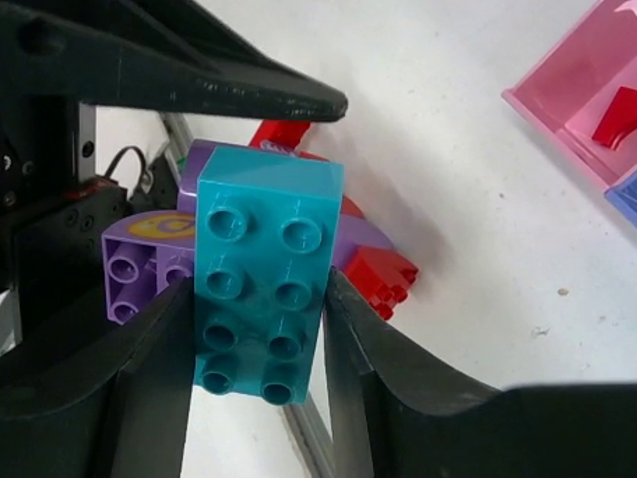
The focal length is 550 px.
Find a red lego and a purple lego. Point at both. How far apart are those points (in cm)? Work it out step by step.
Red lego: pixel (633, 108), depth ≈ 29.0 cm
Purple lego: pixel (148, 248), depth ≈ 16.1 cm
Difference in the image plane ≈ 23.5 cm
Depth difference = 29.0 - 16.1 = 12.9 cm
Total distance = √(difference in the image plane² + depth difference²) = √(23.5² + 12.9²) = 26.8 cm
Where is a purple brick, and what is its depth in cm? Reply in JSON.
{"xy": [356, 231], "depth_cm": 38.8}
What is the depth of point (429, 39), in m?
0.412
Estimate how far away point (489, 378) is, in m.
0.342
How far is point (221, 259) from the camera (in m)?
0.127
